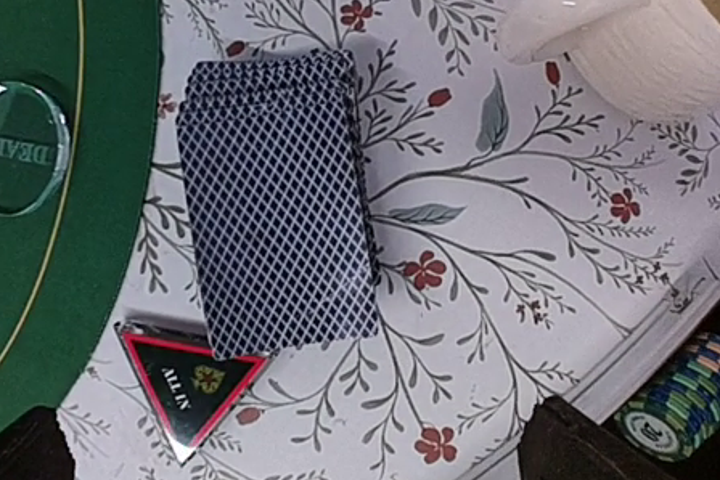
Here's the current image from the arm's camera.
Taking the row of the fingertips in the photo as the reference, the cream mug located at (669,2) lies above it.
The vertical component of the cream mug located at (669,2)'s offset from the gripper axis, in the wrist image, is 0.074 m up.
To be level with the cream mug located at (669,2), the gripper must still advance 0.072 m.
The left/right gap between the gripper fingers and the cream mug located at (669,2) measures 0.109 m right.
